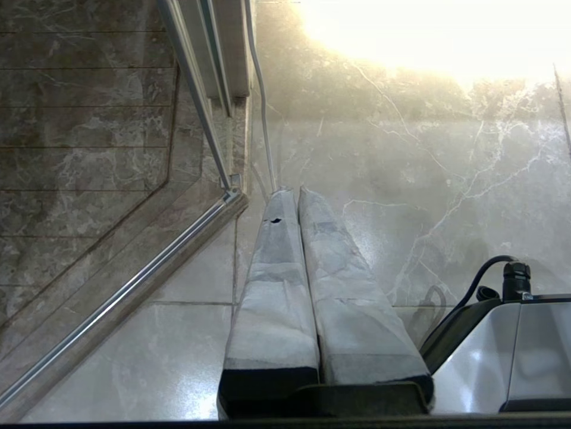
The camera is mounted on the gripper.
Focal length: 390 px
| the spot at (x=88, y=217) camera distance | 56.8 cm |
| distance from camera to the spot at (x=11, y=276) | 53.7 cm |
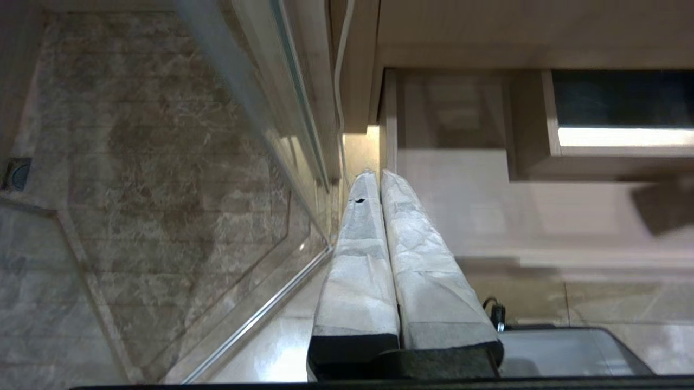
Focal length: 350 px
| the spot at (x=119, y=278) camera distance | 80.1 cm |
| distance from camera to the spot at (x=81, y=196) | 85.0 cm |
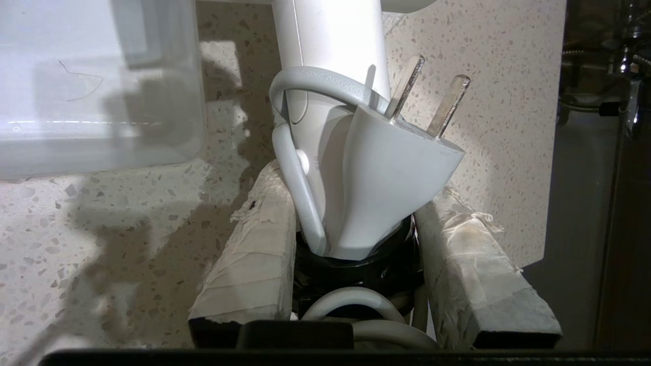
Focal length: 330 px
| the spot at (x=601, y=210) camera distance | 89.1 cm |
| distance from camera to the spot at (x=93, y=255) | 14.8 cm |
